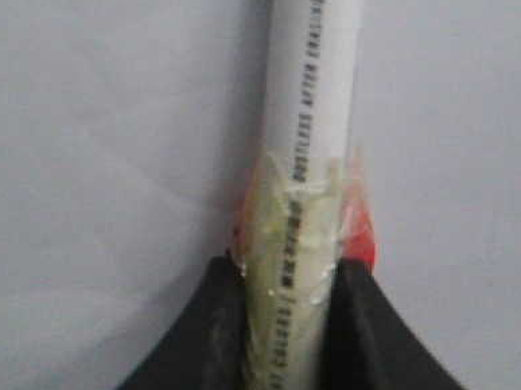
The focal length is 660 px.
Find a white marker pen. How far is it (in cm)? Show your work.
Pixel: (290, 226)
Edge pixels: (262, 152), (345, 160)
Span in the image = √((345 - 262)² + (160 - 152)²) = 83 px
Real span ≈ 1.3 cm
Distance = focal length × real span / span in the image = 660 × 1.3 / 83 = 10.3 cm
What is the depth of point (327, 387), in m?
0.105
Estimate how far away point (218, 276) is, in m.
0.103
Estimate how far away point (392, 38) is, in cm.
12.9
